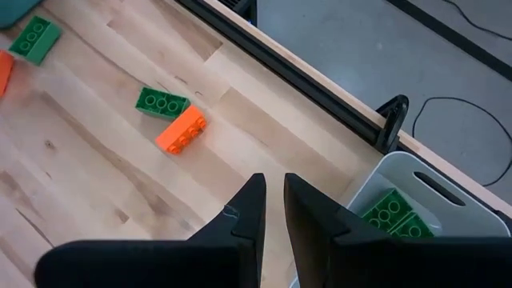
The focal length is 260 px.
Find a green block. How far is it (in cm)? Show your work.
Pixel: (33, 44)
Edges: (23, 57), (48, 21)
Size in pixels = sqrt((48 - 23)^2 + (57 - 21)^2) = 44 px
True size ≈ 6.3 cm
Depth = focal length * true size / size in pixels = 260 * 6.3 / 44 = 37.2 cm
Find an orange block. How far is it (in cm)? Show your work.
Pixel: (184, 129)
Edges: (164, 149), (200, 113)
Size in pixels = sqrt((200 - 164)^2 + (149 - 113)^2) = 51 px
True size ≈ 6.3 cm
Depth = focal length * true size / size in pixels = 260 * 6.3 / 51 = 32.1 cm
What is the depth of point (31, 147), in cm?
35.3
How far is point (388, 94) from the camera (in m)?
1.24
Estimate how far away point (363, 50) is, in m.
1.30
